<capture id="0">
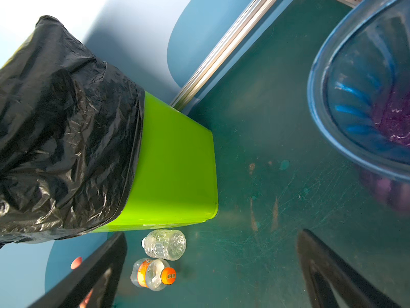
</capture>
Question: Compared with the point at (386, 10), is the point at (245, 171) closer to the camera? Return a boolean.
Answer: False

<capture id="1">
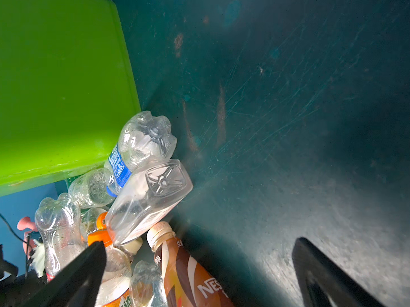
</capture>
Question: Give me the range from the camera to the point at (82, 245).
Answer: 0.345 meters

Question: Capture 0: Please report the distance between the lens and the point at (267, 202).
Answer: 0.330 meters

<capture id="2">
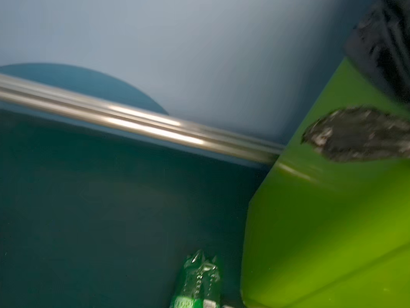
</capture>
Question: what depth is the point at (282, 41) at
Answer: 0.441 meters

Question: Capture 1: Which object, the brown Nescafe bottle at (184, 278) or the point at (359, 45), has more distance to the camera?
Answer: The brown Nescafe bottle at (184, 278)

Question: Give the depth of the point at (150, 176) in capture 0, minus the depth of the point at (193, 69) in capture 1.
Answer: 0.103 meters

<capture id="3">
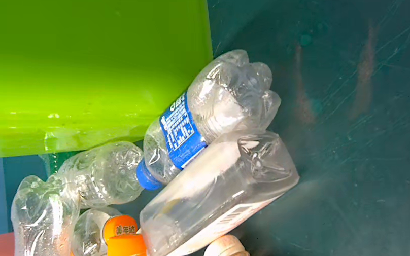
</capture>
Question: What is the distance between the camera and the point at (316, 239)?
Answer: 0.234 meters

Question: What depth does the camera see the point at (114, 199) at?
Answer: 0.349 meters

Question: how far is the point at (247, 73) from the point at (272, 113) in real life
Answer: 0.033 meters

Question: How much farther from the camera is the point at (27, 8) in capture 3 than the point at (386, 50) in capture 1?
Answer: 0.093 meters

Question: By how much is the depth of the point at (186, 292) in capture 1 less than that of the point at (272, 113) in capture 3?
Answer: 0.056 meters

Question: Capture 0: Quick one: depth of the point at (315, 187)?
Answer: 0.280 meters

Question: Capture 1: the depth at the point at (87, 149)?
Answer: 0.216 meters

